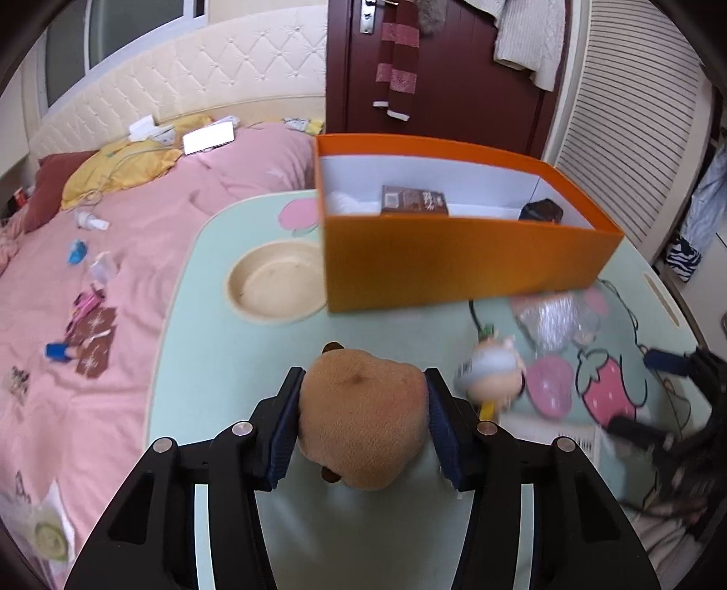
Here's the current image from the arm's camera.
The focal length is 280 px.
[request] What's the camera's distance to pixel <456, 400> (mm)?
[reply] 91
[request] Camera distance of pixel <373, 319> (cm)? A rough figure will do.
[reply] 16
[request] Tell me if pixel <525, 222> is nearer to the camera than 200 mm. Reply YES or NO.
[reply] YES.
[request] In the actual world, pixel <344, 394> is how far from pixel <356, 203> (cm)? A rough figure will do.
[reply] 19
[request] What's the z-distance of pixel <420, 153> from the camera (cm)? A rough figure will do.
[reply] 21
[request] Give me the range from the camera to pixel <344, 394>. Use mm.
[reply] 93
